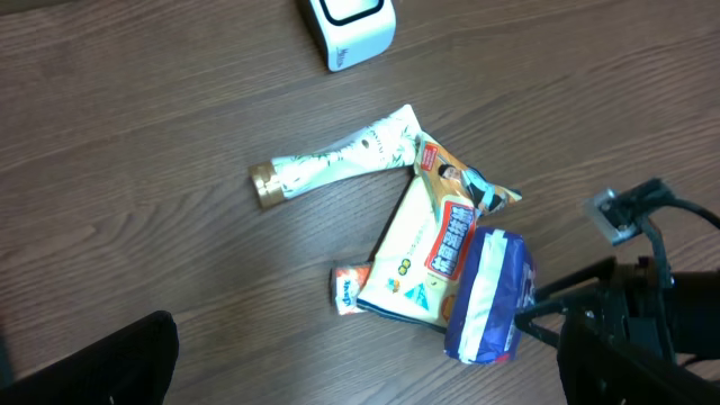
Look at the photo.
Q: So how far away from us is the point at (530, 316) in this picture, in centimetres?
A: 30.2 cm
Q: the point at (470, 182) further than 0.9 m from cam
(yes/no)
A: no
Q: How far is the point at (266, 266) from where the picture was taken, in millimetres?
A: 424 mm
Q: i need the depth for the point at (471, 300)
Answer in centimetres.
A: 35.3 cm
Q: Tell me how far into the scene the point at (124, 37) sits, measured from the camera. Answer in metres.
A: 0.425 m
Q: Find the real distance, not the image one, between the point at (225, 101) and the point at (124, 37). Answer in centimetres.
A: 13.8 cm
